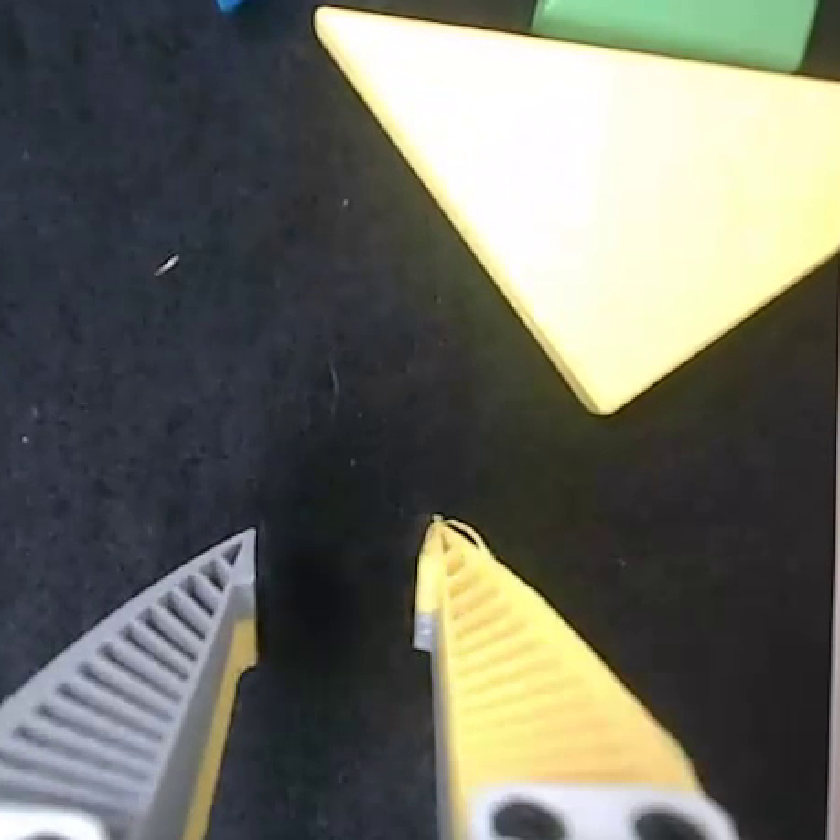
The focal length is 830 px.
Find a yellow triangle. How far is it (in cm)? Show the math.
Location: (604, 183)
Edges: (571, 385), (620, 51)
Size in the image = √((620 - 571)² + (385 - 51)²) = 338 px
True size ≈ 4.4 cm
Distance = focal length · true size / size in the image = 830 · 4.4 / 338 = 10.8 cm
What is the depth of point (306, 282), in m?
0.124
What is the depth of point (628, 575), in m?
0.125
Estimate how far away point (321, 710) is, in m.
0.131
